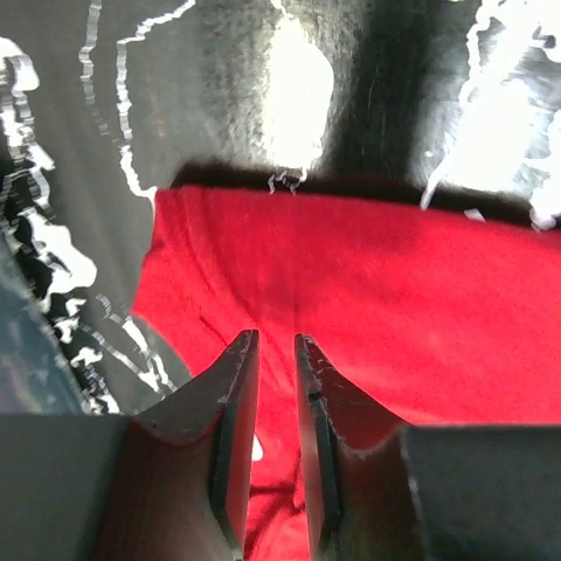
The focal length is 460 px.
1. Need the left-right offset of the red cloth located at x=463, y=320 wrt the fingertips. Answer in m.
I'd say 0.06 metres to the right.
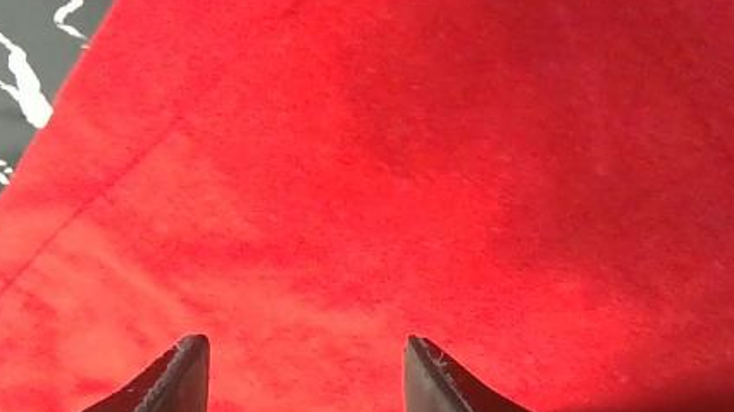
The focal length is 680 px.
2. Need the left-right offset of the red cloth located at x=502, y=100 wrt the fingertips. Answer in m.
I'd say 0.04 metres to the right.
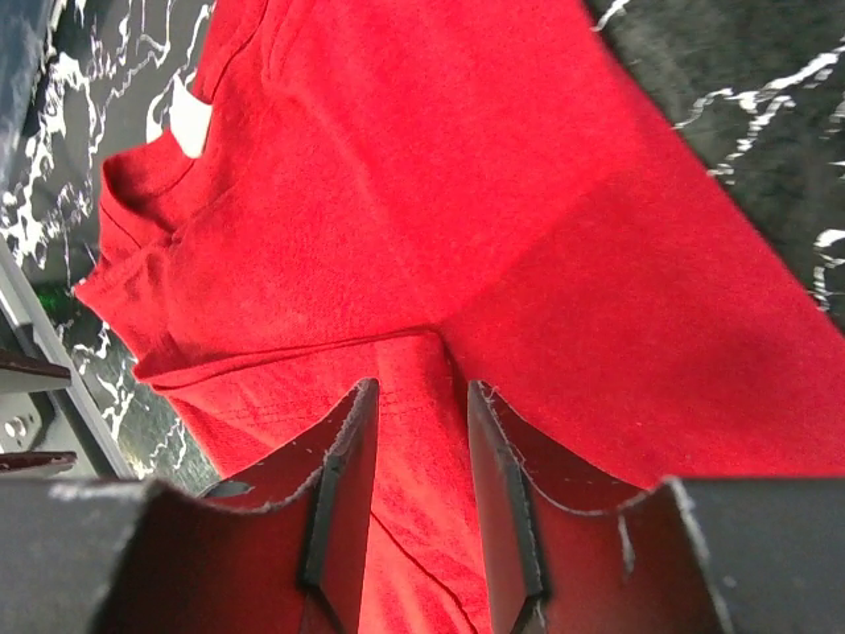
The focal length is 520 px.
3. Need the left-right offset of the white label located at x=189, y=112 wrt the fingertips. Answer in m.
I'd say 0.09 metres to the left.
